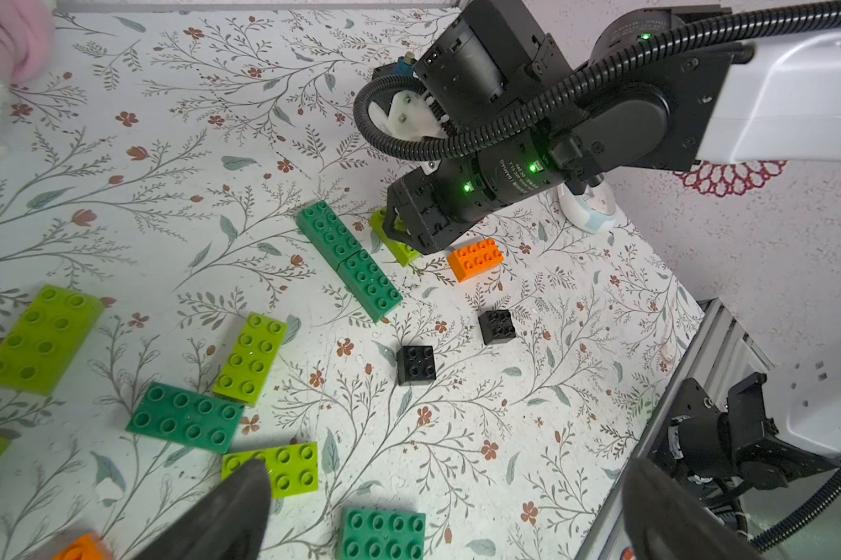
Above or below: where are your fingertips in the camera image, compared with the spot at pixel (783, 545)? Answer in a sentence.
In the camera image, the fingertips are above the spot at pixel (783, 545).
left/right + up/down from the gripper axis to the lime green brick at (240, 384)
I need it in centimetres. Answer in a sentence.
The alignment correction needed for the lime green brick at (240, 384) in the tool frame is 16.3 centimetres to the left and 11.7 centimetres down.
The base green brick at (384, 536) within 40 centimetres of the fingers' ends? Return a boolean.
true
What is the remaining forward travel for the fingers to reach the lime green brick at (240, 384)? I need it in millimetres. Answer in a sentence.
The remaining forward travel before the fingers are even with the lime green brick at (240, 384) is 155 millimetres.
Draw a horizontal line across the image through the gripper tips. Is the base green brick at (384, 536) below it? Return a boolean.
True.
